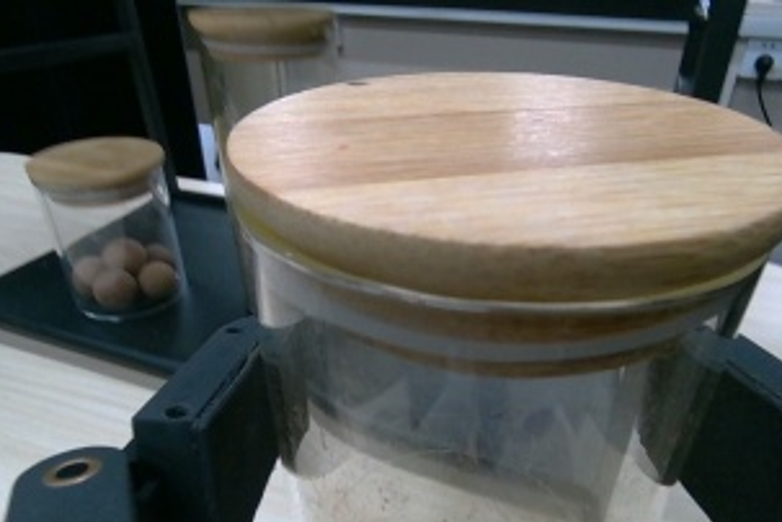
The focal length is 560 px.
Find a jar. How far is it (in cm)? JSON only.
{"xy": [96, 174], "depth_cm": 28.2}
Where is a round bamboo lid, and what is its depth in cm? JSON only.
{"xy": [468, 187], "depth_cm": 5.2}
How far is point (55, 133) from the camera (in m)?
1.433
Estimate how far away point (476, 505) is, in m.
0.060
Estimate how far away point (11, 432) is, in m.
0.260
